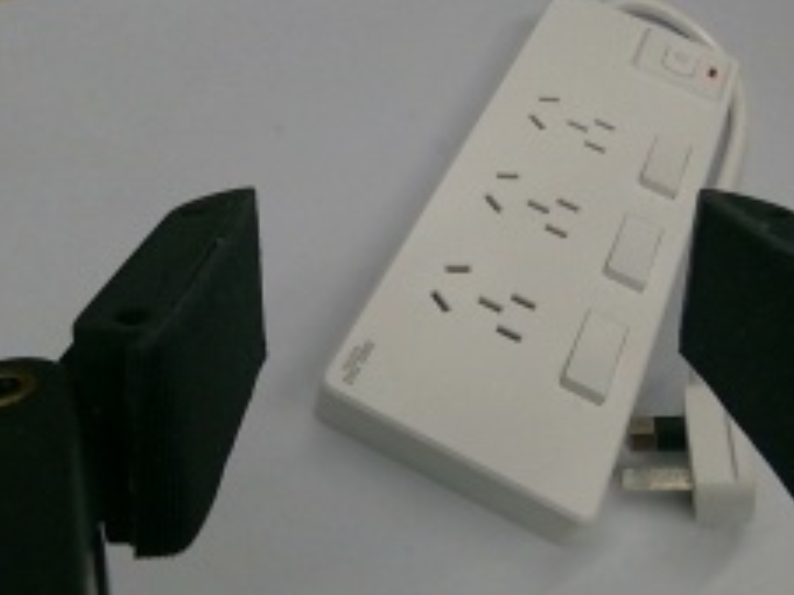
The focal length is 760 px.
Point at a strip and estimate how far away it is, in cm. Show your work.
Location: (557, 253)
Edges: (436, 195), (663, 303)
Size in the image = sqrt((663 - 436)**2 + (303 - 195)**2) = 251 px
Physical size ~ 8.3 cm
Distance from the camera = focal length * physical size / size in the image = 760 * 8.3 / 251 = 25.1 cm
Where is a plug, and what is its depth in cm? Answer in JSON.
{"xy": [687, 477], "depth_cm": 22.8}
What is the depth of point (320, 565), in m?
0.213
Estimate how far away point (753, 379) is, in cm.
9.2
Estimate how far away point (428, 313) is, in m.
0.234
